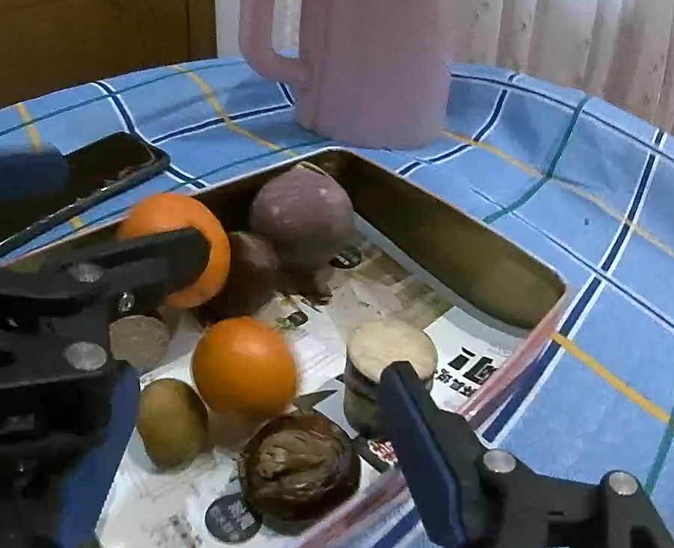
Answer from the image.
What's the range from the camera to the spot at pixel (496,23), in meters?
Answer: 0.879 m
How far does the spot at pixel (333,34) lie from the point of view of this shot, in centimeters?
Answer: 31.6 cm
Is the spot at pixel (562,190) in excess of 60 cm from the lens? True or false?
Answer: false
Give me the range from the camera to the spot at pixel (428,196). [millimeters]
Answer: 215 mm
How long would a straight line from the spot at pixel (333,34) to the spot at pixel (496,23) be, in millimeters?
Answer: 773 mm
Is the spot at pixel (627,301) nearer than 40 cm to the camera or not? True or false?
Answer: true
